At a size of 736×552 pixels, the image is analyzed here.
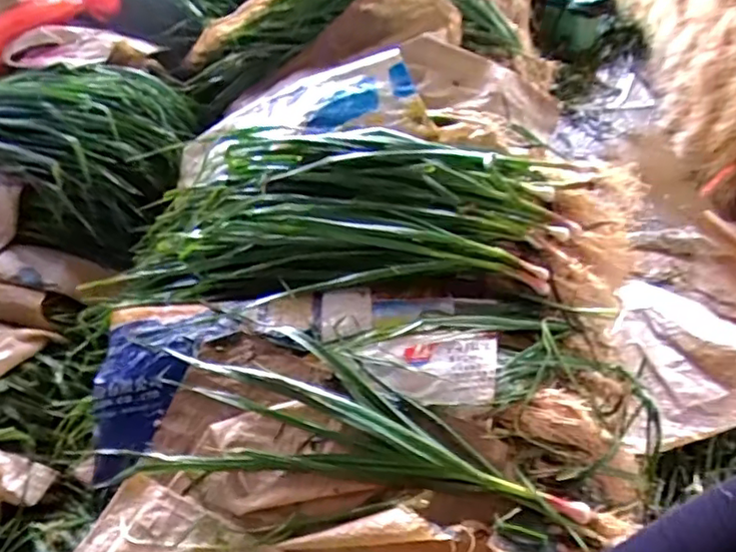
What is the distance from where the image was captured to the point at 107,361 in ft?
2.582

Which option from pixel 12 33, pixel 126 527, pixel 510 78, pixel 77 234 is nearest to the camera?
pixel 126 527

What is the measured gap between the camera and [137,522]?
0.646m

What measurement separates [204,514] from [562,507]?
37.8cm

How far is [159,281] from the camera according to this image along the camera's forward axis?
89.2 centimetres

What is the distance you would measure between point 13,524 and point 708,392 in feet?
4.206

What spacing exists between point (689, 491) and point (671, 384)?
0.794 feet

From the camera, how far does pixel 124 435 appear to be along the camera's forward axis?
0.723 metres

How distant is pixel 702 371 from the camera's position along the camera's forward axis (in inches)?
51.18

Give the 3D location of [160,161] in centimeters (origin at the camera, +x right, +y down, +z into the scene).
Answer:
(-42.1, -23.1, 117.8)

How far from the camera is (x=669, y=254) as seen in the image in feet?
6.282

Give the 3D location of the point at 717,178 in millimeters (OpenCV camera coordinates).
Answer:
(1101, -307, 1947)

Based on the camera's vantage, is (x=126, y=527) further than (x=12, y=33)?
No

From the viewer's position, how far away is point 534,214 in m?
0.859

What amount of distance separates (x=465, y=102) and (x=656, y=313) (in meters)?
0.783

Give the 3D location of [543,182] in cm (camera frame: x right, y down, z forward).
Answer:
(26.7, -14.2, 92.5)

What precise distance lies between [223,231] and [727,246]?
65.50 inches

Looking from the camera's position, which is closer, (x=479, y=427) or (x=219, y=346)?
(x=479, y=427)

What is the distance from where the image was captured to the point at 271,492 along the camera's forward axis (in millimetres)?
629

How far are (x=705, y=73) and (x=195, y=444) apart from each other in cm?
239.9

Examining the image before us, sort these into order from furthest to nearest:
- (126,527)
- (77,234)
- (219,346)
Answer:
(77,234) > (219,346) > (126,527)

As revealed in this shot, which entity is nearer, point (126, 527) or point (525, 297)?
point (126, 527)

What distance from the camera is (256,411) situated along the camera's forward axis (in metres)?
0.679
